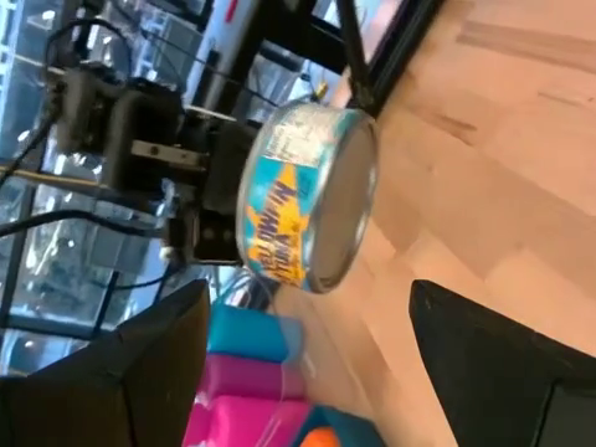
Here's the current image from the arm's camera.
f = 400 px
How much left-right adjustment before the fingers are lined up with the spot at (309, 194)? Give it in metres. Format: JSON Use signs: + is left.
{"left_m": -0.004}
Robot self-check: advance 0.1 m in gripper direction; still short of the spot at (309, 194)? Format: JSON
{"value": false}
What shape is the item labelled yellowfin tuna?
It is a short, round cylinder.
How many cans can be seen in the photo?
There is one can.
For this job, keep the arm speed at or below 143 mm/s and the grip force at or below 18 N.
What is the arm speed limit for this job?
143 mm/s
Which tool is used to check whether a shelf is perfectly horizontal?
A spirit level
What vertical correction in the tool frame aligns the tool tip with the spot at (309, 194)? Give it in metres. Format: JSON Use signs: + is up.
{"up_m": 0.018}
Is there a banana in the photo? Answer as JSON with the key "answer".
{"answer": "no"}
